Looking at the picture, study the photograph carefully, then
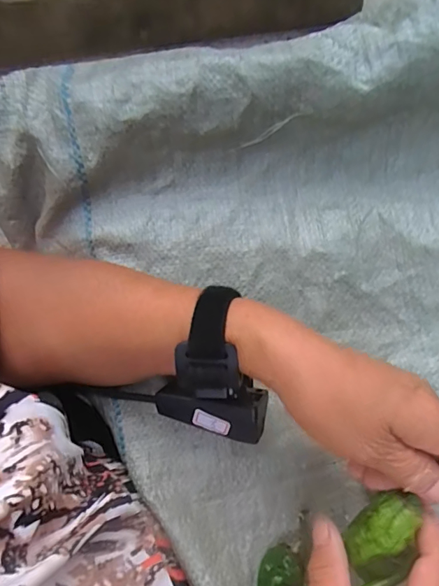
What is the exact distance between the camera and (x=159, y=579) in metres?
0.253

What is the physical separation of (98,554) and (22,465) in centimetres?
6.6

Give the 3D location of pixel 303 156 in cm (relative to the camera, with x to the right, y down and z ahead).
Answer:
(7.0, -11.1, 34.1)

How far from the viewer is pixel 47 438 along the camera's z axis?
0.783 feet

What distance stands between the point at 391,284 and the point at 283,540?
0.207 m

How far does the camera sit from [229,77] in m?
0.295

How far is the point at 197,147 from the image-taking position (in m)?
0.324

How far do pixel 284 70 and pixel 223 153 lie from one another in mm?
75

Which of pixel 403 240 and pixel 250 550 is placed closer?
pixel 250 550

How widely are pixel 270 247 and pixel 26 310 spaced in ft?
0.579

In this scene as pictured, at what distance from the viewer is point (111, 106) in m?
0.290

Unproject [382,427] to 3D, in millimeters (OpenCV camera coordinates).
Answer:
(81, 66, 205)

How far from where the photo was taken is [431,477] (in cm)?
21.6

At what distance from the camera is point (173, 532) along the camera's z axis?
28.2cm

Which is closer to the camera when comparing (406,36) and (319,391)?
(319,391)

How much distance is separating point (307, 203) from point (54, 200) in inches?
7.53

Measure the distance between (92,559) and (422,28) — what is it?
1.284 feet

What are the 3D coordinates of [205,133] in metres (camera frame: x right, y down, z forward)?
(-0.009, -0.118, 0.314)

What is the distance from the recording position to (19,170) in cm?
30.5

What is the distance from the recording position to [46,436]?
0.239m
